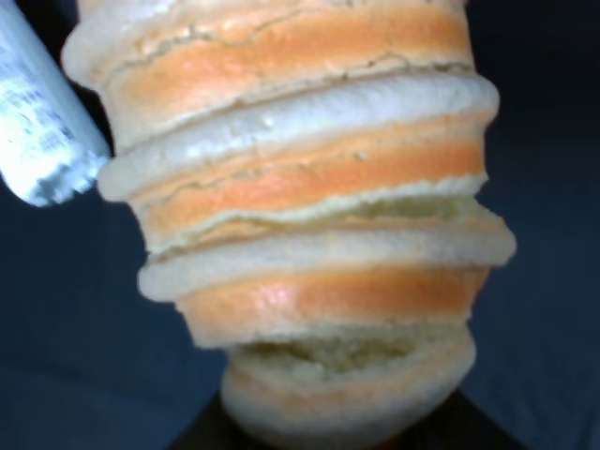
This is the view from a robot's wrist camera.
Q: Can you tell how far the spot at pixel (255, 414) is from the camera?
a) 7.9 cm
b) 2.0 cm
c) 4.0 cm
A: a)
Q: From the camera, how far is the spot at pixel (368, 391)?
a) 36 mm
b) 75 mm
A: b)
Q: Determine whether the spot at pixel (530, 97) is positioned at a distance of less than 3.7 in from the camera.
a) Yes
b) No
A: b)
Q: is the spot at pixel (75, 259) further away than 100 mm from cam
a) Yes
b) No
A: a)
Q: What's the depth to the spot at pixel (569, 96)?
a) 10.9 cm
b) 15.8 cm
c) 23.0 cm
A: c)
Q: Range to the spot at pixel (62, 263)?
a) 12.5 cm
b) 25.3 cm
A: b)
